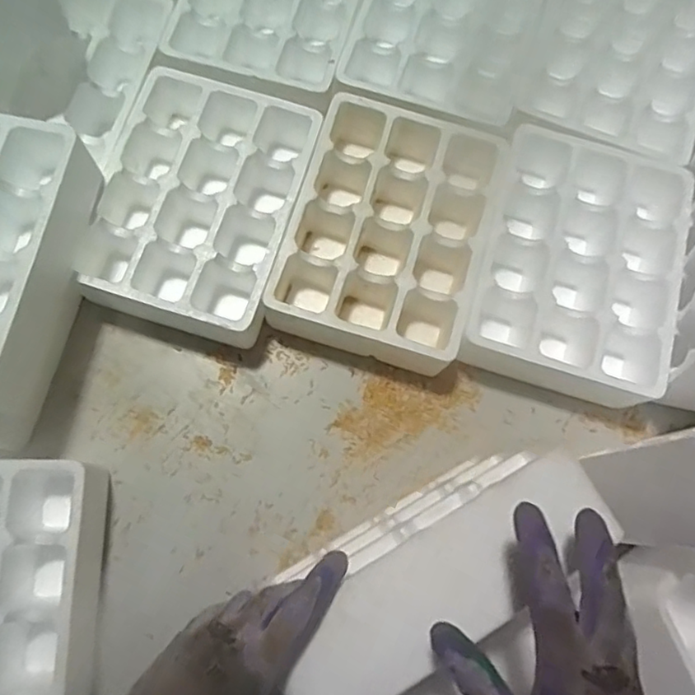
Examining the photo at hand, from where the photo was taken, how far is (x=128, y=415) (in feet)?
1.89

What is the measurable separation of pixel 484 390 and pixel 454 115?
0.28m

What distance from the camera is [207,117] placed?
607mm

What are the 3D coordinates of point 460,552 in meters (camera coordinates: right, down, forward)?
(0.070, 0.128, 0.384)

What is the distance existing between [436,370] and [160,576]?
0.32 m

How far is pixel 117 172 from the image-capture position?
1.833 ft

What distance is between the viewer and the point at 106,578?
535mm

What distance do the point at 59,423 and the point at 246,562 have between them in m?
0.23

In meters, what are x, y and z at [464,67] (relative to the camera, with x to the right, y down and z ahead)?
(0.122, -0.297, 0.631)

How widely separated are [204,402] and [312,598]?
276 millimetres

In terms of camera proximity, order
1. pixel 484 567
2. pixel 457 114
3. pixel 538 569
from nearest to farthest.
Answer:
pixel 538 569 → pixel 484 567 → pixel 457 114

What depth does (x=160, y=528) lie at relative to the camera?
55.3cm

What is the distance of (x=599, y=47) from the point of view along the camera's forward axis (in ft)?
2.14

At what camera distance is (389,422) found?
1.950 ft

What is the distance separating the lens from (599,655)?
30.5cm

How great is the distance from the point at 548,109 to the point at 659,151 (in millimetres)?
119

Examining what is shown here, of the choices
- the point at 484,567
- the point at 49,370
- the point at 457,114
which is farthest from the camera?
the point at 457,114

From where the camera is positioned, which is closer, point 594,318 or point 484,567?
point 484,567

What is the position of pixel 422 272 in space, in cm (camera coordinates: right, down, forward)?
(7.8, -7.9, 63.2)

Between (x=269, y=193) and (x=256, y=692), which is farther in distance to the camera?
(x=269, y=193)

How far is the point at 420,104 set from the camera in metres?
0.62

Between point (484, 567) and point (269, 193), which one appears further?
point (269, 193)

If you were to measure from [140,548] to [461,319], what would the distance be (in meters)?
0.36
